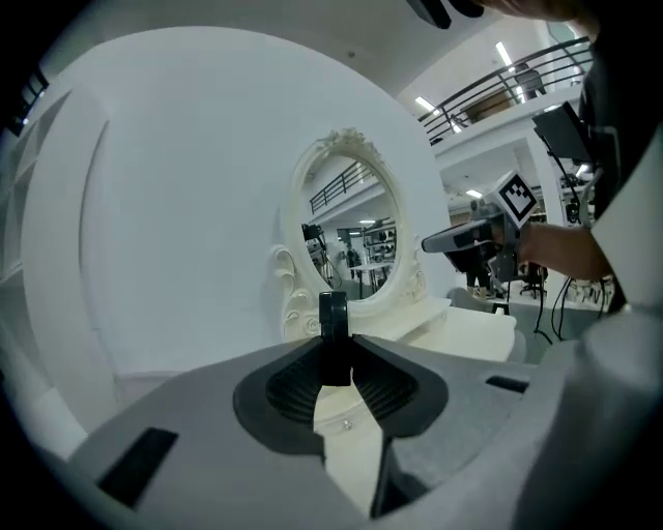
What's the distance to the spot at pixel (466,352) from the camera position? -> Roughly 14.9 inches from the viewpoint.
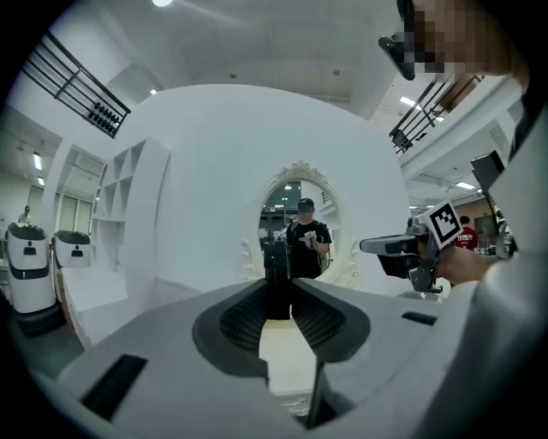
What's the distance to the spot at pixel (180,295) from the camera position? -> Roughly 23.8 inches from the viewpoint.
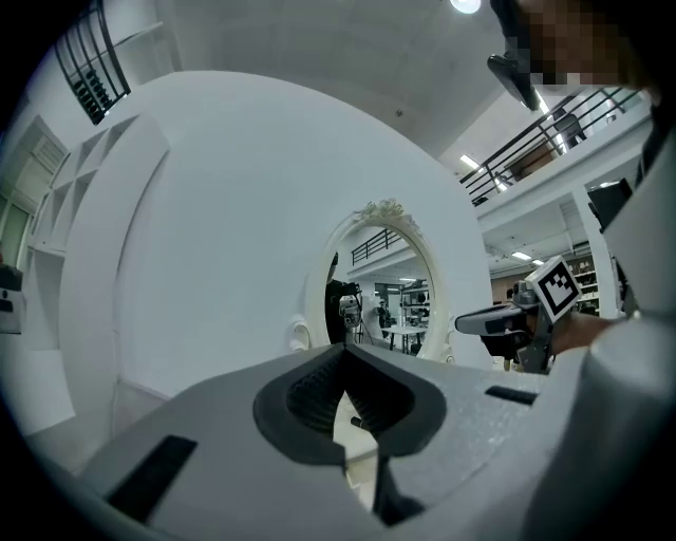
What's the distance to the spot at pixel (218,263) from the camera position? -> Roughly 16.9 inches from the viewpoint.
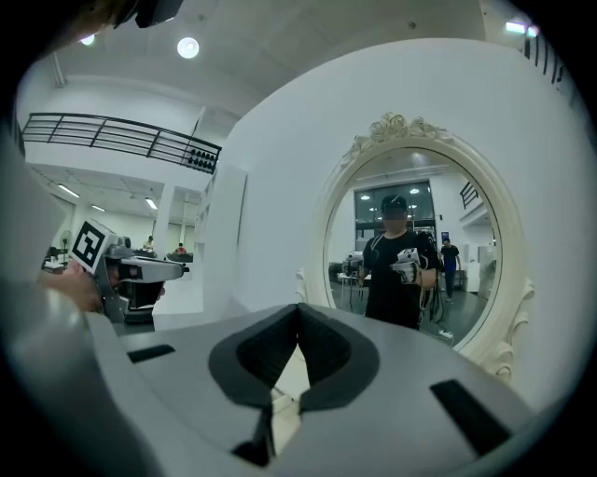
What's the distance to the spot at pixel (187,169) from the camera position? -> Roughly 91.5 inches from the viewpoint.
